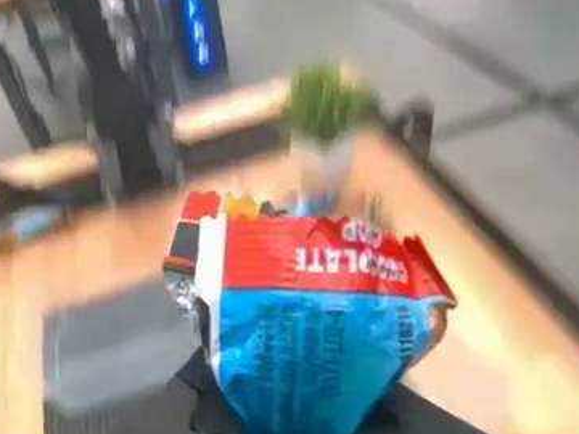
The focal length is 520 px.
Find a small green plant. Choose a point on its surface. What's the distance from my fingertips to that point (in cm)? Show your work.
Where the fingertips would meet: at (263, 337), depth ~ 10.9 cm
Small green plant: at (325, 103), depth ~ 64.6 cm
Forward = object depth - fingertip depth = 64.6 - 10.9 = 53.7 cm
Right of the fingertips ~ 12.9 cm
Down from the fingertips ~ -19.8 cm
Total distance = sqrt(forward**2 + right**2 + down**2) = sqrt(53.7**2 + 12.9**2 + (-19.8)**2) = 58.7 cm
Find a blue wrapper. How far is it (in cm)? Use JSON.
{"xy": [309, 362], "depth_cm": 6.8}
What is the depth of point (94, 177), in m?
0.81
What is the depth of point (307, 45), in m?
2.92
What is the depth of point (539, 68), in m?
2.40
